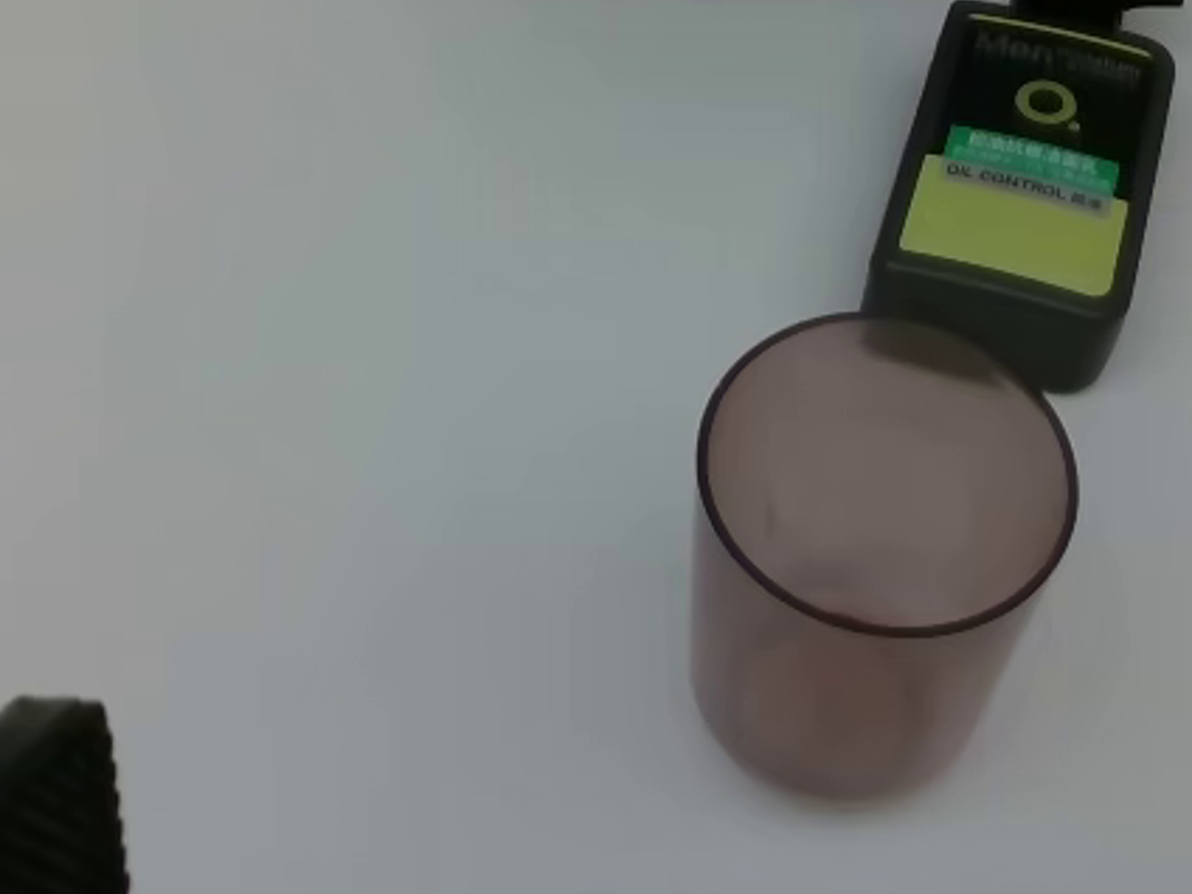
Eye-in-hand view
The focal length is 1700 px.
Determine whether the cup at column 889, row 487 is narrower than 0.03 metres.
no

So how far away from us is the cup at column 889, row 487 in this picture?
14.3 inches

